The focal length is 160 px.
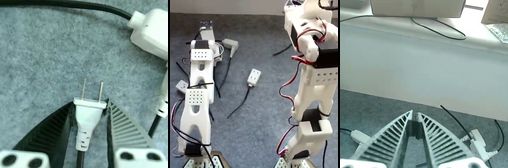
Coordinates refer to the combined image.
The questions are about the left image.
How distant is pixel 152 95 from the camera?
151mm

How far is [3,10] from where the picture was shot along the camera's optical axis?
0.461 feet

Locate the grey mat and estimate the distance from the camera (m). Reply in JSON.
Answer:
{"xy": [26, 63], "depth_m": 0.148}

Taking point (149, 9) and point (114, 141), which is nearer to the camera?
point (114, 141)

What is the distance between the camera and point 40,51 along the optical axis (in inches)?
5.76

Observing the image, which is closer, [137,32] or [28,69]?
[137,32]

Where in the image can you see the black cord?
(80,159)

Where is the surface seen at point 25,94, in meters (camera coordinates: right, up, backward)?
(-0.056, -0.010, -0.152)

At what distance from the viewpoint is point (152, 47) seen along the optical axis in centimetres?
12.3

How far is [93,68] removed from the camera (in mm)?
149

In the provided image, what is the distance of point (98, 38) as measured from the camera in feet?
0.472

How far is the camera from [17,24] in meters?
0.143

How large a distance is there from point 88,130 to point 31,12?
114 mm

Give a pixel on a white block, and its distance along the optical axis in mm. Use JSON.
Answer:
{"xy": [165, 35], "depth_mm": 114}

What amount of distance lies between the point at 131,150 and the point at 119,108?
1.68 inches

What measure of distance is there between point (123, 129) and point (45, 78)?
8.7 centimetres

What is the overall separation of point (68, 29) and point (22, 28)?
0.042 m

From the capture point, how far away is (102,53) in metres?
0.146

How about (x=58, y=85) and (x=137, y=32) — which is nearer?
(x=137, y=32)

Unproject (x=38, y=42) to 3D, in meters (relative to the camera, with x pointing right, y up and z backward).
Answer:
(-0.041, 0.038, -0.145)
